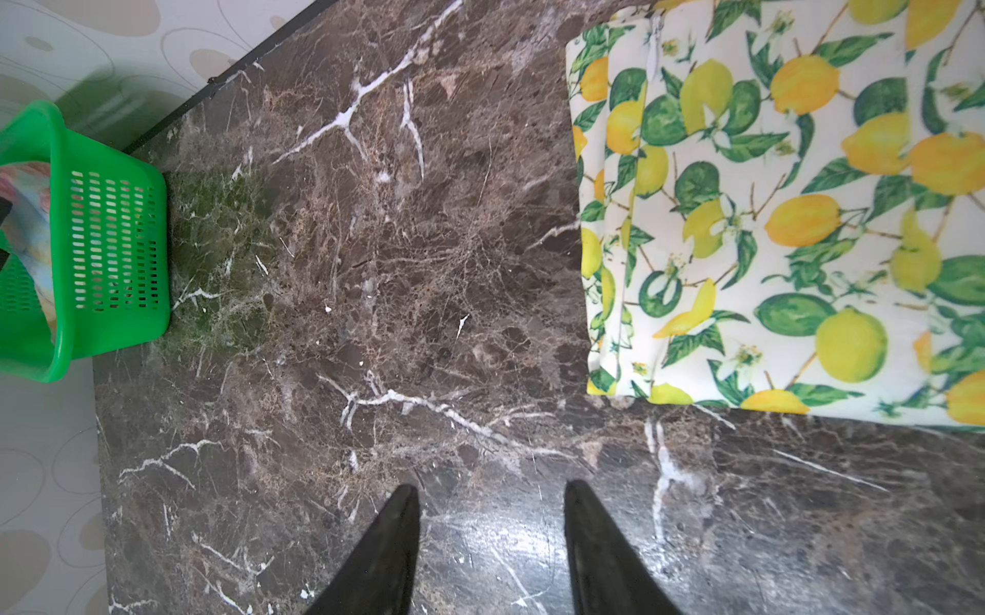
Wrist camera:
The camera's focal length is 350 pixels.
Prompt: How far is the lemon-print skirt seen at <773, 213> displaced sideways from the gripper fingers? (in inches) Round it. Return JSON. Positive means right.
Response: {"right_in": 5}

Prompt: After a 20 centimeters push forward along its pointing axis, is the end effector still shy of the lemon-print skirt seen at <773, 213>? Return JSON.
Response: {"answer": false}

